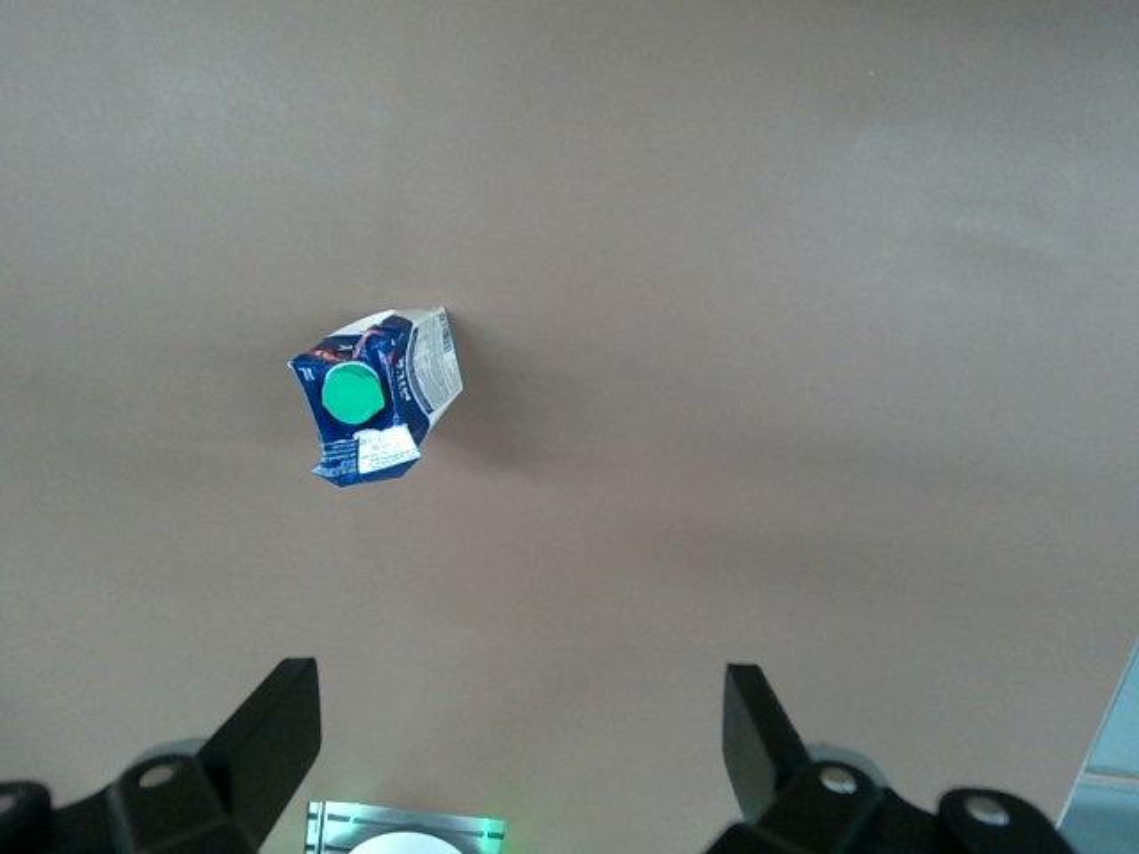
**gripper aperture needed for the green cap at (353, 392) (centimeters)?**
Approximately 3.4 centimeters.

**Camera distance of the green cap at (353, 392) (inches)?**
Approximately 14.8 inches.

